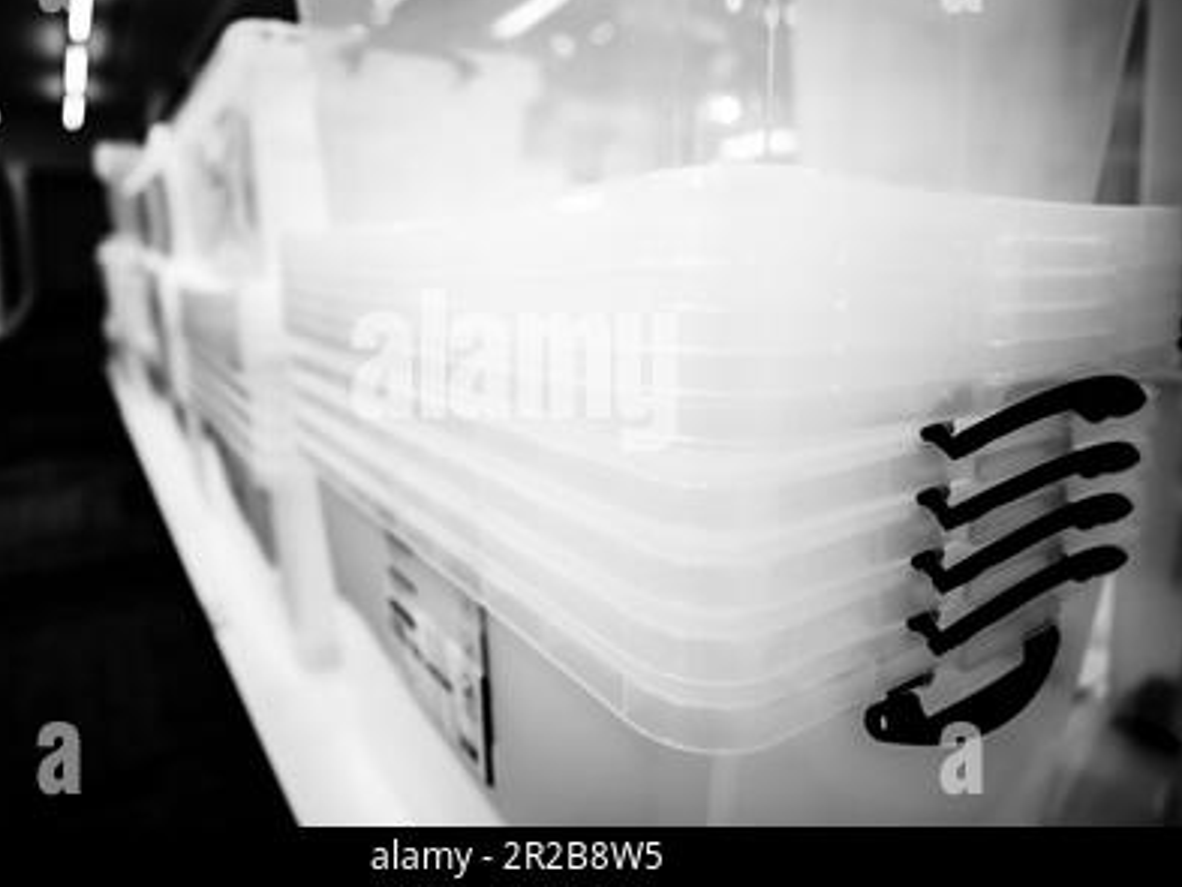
[INFO] the black plastic handle at pixel x=1042, y=407 depth estimate: 44.4 centimetres.
